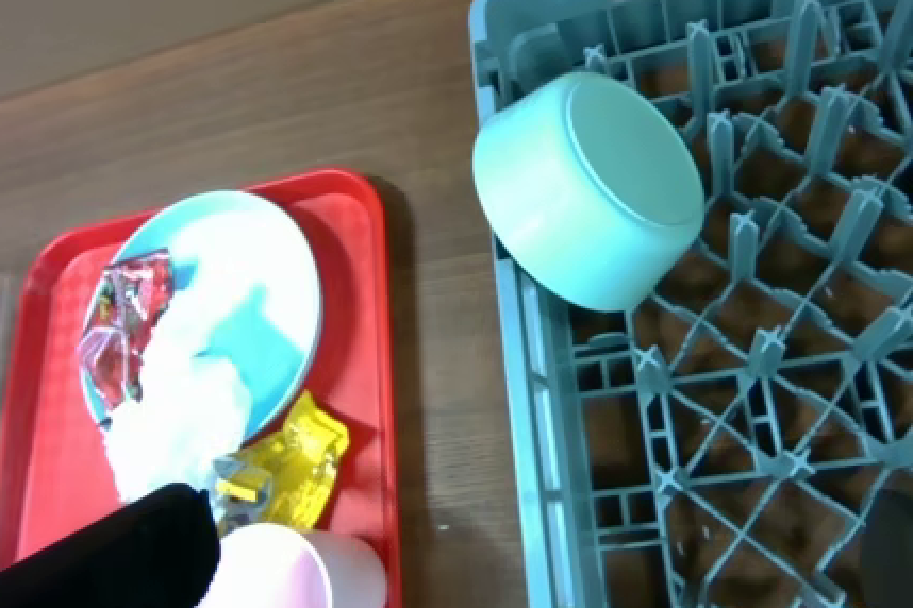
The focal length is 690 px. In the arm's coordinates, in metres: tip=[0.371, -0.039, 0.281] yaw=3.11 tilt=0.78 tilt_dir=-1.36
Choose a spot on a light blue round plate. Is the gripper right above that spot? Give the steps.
Light blue round plate: at (233, 239)
Spot straight below the gripper: (658, 507)
Gap right in the picture ≈ -0.286 m
Gap up in the picture ≈ 0.174 m
Picture right, in the arm's axes = (cos(yaw), sin(yaw)) = (cos(3.11), sin(3.11)) = (-1.000, 0.032)
Picture up, in the arm's axes = (-sin(yaw), cos(yaw)) = (-0.032, -1.000)
Move = gap right * picture right + gap up * picture up = -0.286 * (-1.000, 0.032) + 0.174 * (-0.032, -1.000) = (0.280, -0.183) m
Target = tip + move = (0.371, -0.039) + (0.280, -0.183) = (0.651, -0.222) m
Distance to move = sqrt(0.280^2 + (-0.183)^2) = 0.334 m
Lined up (within 0.02 m)? 0.334 >= 0.02, so no
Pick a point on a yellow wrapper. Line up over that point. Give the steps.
Yellow wrapper: at (299, 451)
Spot straight below the gripper: (658, 507)
Gap right in the picture ≈ -0.209 m
Gap up in the picture ≈ 0.029 m
Picture right, in the arm's axes = (cos(yaw), sin(yaw)) = (cos(3.11), sin(3.11)) = (-1.000, 0.032)
Picture up, in the arm's axes = (-sin(yaw), cos(yaw)) = (-0.032, -1.000)
Move = gap right * picture right + gap up * picture up = -0.209 * (-1.000, 0.032) + 0.029 * (-0.032, -1.000) = (0.208, -0.036) m
Target = tip + move = (0.371, -0.039) + (0.208, -0.036) = (0.579, -0.075) m
Distance to move = sqrt(0.208^2 + (-0.036)^2) = 0.211 m
Lined up to begin with (within 0.02 m)? 0.211 >= 0.02, so no
